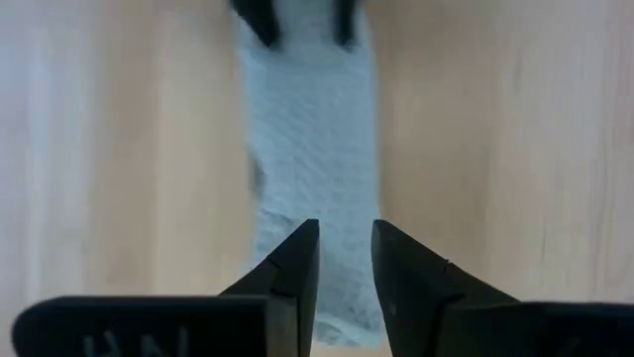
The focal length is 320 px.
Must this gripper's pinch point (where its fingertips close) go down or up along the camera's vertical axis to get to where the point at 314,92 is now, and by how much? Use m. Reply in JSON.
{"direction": "up", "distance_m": 0.067}

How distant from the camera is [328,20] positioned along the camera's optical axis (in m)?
0.17

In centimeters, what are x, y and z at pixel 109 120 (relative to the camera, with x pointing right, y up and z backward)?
(-13.1, 3.8, -19.8)

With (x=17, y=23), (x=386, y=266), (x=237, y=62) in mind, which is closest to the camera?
(x=386, y=266)

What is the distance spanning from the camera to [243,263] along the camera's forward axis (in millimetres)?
183

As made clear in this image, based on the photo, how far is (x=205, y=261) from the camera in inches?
7.37

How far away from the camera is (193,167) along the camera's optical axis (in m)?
0.19

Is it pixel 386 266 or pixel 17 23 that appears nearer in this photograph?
pixel 386 266

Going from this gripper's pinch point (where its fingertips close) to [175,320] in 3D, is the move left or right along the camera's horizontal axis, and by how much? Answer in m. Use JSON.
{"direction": "left", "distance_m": 0.026}

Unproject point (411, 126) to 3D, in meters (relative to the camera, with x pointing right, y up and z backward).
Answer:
(0.047, 0.029, -0.166)

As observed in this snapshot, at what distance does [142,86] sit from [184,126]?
3.8 centimetres

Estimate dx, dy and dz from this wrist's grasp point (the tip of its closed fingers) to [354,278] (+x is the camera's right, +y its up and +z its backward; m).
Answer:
(0.008, -0.033, -0.062)

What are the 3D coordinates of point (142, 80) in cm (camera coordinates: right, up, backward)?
(-10.8, 6.1, -19.3)

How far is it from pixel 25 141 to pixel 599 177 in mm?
334

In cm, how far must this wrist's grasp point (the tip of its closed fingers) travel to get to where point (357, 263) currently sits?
6.7

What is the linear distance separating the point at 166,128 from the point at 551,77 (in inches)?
8.18

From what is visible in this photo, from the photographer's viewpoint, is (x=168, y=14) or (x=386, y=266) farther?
(x=168, y=14)

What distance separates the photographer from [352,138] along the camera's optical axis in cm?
17.1

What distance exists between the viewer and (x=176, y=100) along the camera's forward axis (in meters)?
0.19

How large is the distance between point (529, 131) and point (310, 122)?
0.11 m

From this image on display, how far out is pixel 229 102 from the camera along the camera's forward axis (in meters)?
0.18

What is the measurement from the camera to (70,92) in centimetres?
20.3

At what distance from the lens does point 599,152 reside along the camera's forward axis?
151 millimetres

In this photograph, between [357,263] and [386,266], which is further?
[357,263]

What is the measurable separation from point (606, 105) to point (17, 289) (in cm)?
36.0

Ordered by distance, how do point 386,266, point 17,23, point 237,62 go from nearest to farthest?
point 386,266 < point 237,62 < point 17,23

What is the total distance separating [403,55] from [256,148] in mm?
93
